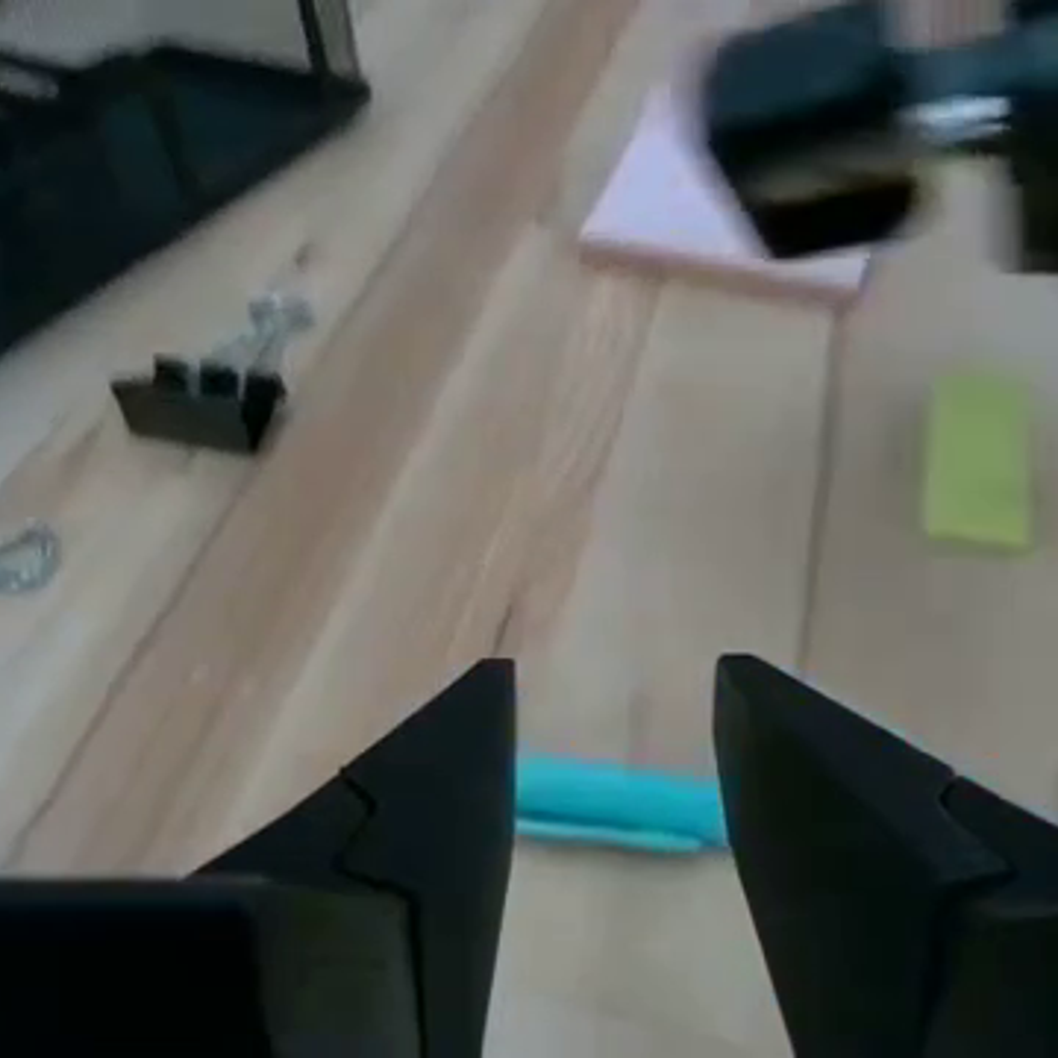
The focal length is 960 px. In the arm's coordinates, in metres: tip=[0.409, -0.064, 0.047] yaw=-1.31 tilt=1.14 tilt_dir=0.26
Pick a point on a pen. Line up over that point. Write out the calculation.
Pen: pixel (615, 800)
Going straight down, the gripper lands at: (605, 900)
Gap right in the image ≈ 0.001 m
Gap up in the image ≈ 0.013 m
Image right, in the arm's axes = (cos(yaw), sin(yaw)) = (cos(-1.31), sin(-1.31)) = (0.258, -0.966)
Image up, in the arm's axes = (-sin(yaw), cos(yaw)) = (0.966, 0.258)
Move = gap right × image right + gap up × image up = 0.001 × (0.258, -0.966) + 0.013 × (0.966, 0.258) = (0.013, 0.002) m
Goal = tip + move = (0.409, -0.064) + (0.013, 0.002) = (0.422, -0.062) m
Length of the move = √(0.013² + 0.002²) = 0.013 m
Already lined up (within 0.02 m)? 0.013 < 0.02, so yes
